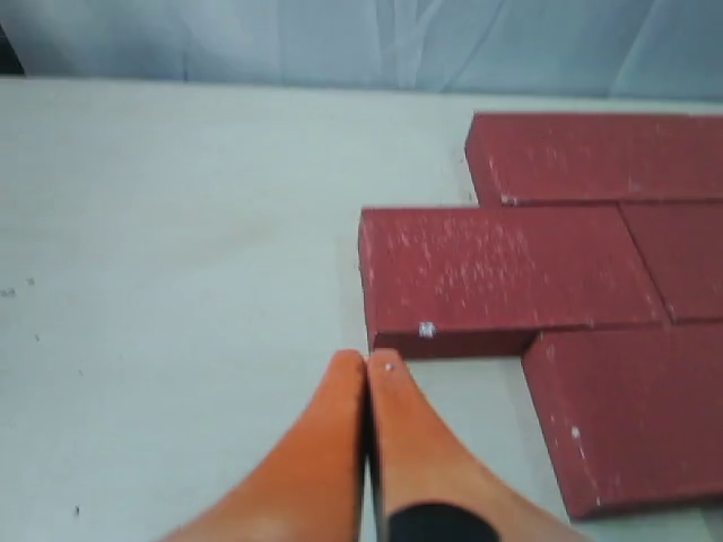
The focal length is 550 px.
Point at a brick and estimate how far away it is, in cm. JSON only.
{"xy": [628, 400], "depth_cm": 40.1}
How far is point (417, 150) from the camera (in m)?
0.603
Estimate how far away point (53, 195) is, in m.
0.521
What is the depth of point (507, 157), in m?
0.535
